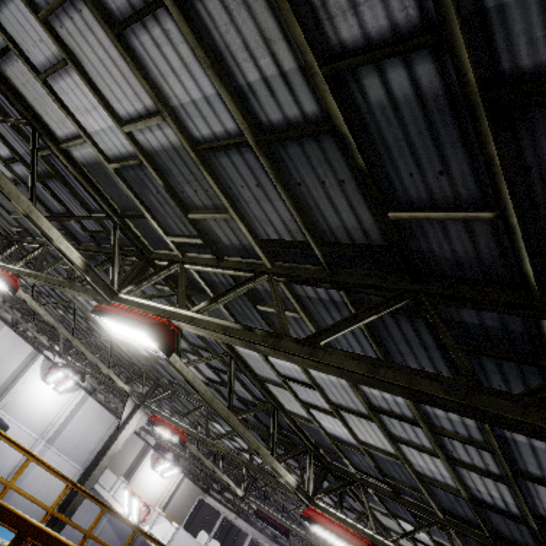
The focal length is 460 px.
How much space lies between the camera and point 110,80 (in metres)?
4.71

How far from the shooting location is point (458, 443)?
24.1ft

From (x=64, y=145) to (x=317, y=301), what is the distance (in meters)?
4.25

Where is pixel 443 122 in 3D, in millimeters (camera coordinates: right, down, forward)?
(1139, -1039, 3281)

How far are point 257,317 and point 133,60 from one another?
4604 mm

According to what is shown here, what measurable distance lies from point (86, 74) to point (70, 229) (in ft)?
17.7

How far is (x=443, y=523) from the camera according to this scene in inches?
411

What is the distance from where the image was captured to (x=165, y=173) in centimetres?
564

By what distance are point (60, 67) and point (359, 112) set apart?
3.54m

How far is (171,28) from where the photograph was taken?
3.73m

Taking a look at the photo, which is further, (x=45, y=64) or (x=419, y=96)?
(x=45, y=64)

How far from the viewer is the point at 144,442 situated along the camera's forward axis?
35.3 metres

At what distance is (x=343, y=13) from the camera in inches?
117

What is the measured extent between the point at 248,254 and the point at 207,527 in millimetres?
38617

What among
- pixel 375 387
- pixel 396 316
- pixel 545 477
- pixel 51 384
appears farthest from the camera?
pixel 51 384

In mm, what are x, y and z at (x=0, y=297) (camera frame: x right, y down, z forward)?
(-16613, 1504, 26370)

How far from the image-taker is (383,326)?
5.85 meters

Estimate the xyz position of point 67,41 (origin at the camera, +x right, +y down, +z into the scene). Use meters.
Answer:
(-2.21, -2.50, 4.54)

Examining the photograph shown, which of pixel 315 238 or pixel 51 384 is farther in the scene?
pixel 51 384

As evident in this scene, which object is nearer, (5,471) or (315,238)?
(315,238)

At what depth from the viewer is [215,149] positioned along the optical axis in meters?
4.64

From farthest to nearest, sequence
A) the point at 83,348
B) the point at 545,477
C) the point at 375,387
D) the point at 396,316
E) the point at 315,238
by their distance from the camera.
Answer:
1. the point at 83,348
2. the point at 545,477
3. the point at 396,316
4. the point at 315,238
5. the point at 375,387

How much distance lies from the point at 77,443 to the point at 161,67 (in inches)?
1288
